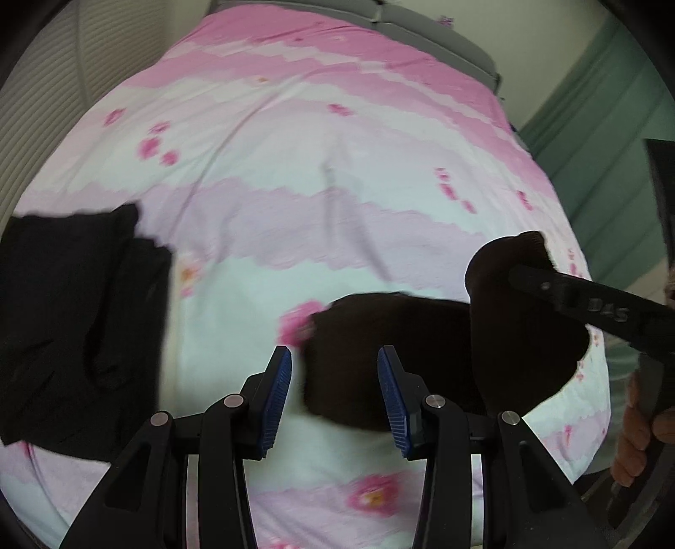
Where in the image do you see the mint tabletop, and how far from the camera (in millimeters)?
I can't spot any mint tabletop.
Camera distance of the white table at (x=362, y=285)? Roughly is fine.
I can't tell, because I don't see any white table.
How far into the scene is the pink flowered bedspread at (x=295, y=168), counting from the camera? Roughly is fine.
It's 369 millimeters away.
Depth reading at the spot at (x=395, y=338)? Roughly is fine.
That's 248 millimeters.
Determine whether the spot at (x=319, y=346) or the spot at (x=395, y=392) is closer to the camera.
The spot at (x=395, y=392) sits closer.
